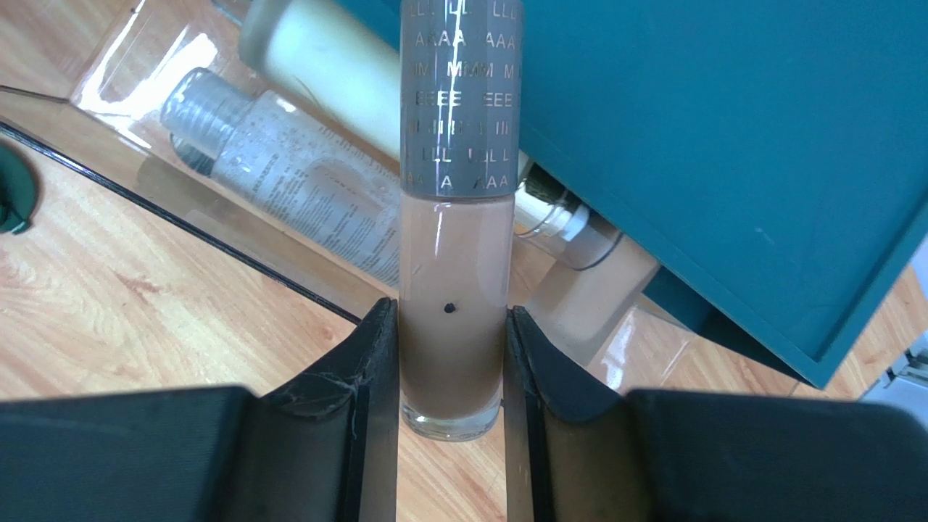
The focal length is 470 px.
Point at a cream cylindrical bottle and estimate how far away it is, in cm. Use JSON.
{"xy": [459, 160], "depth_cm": 11.3}
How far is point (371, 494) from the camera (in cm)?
6.4
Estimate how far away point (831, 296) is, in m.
0.20
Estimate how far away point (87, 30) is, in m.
0.24
